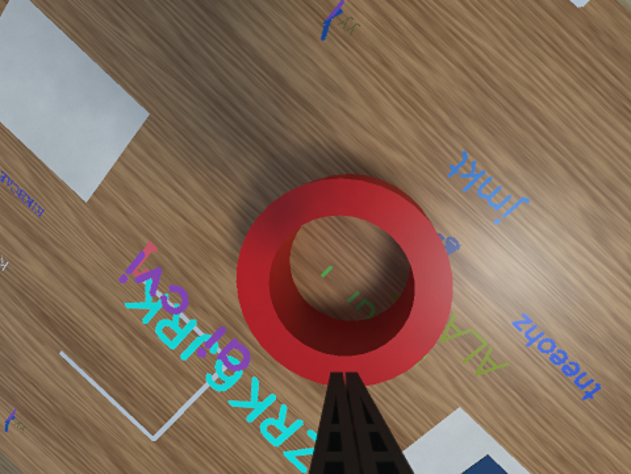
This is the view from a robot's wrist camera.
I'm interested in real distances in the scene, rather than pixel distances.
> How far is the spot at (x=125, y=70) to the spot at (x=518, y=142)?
The distance is about 24.1 cm.
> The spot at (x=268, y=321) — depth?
Roughly 22.3 cm.
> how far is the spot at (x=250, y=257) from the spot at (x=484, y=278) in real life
The distance is about 13.9 cm.
